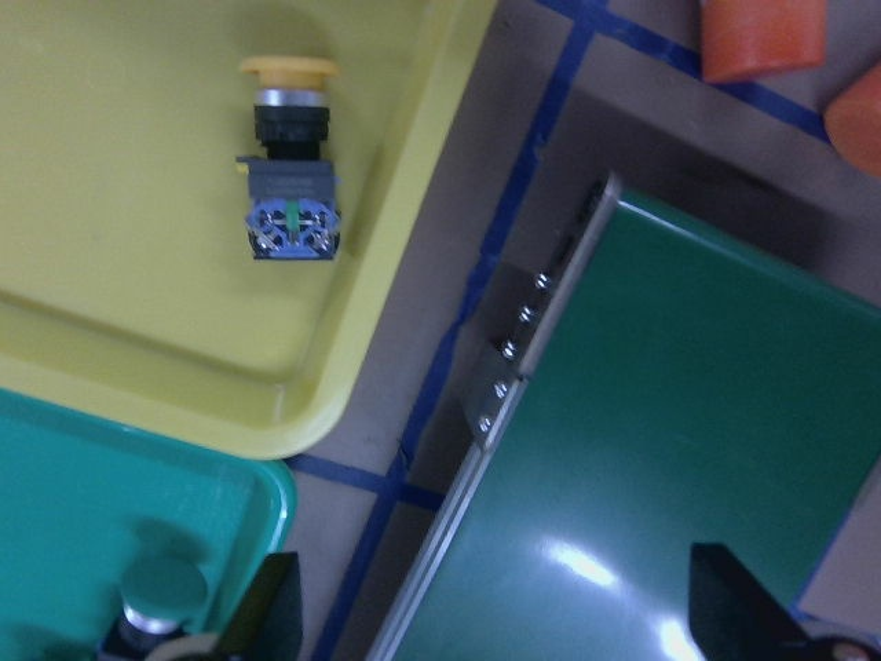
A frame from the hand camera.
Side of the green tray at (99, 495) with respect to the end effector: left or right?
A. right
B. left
B.
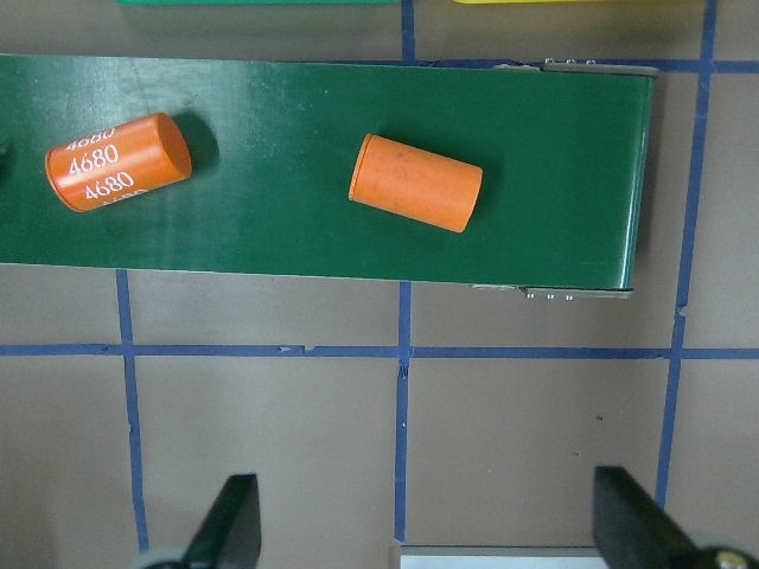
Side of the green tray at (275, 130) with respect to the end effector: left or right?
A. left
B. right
A.
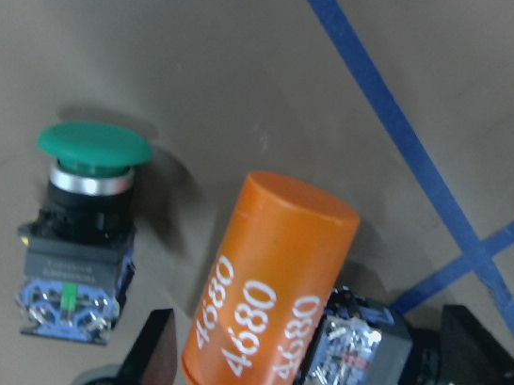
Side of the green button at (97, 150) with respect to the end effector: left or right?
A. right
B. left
B.
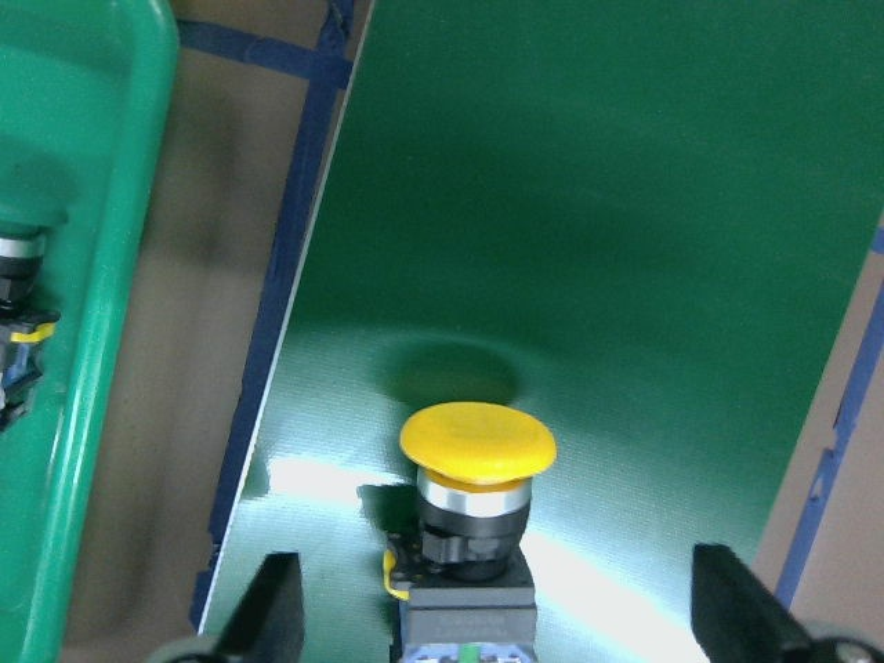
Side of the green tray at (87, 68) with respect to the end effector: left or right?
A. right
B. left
B.
